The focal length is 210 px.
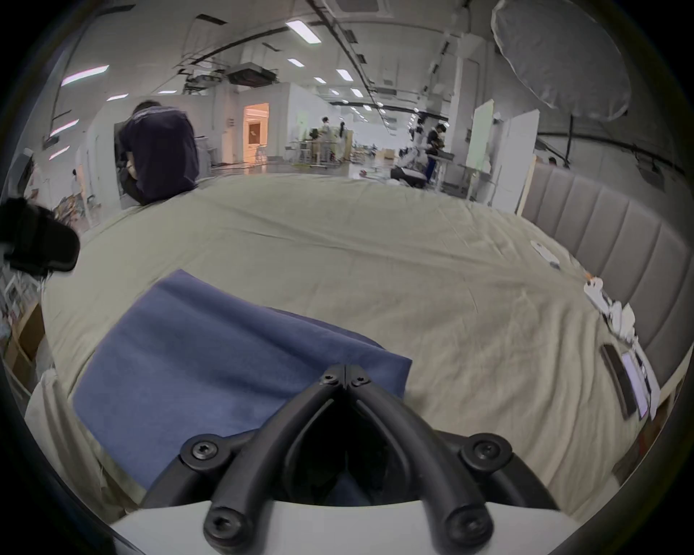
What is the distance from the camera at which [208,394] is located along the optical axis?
117 millimetres

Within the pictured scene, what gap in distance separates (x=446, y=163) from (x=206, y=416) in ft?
15.760

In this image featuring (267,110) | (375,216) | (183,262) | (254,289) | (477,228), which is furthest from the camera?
(267,110)

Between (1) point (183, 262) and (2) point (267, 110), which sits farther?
(2) point (267, 110)

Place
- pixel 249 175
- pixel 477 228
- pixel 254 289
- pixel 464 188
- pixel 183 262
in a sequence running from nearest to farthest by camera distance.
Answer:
pixel 254 289 → pixel 183 262 → pixel 477 228 → pixel 249 175 → pixel 464 188

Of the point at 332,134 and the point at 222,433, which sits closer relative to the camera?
the point at 222,433

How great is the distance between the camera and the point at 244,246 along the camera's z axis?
0.965 feet

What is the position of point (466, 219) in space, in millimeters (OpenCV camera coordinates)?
(378, -185, 563)

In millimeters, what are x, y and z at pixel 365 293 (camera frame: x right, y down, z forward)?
(21, 17, 233)

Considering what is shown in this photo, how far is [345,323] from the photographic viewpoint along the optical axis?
0.193 m

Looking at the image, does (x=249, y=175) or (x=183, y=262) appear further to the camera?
(x=249, y=175)

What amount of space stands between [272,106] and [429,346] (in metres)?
7.962

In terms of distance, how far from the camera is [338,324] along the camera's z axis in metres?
0.192

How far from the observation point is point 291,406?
63 millimetres

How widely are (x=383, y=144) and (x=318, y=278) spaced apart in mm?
7112

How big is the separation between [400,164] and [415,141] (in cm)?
56.5

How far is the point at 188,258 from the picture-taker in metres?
0.253

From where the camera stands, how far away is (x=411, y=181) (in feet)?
11.419

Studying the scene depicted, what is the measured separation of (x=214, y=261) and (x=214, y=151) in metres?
7.921

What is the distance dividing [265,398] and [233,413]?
0.098 feet

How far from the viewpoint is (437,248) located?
0.355 m

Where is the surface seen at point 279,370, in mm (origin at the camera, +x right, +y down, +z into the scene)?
(-46, 63, 127)

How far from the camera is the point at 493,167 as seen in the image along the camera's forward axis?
264.8 centimetres
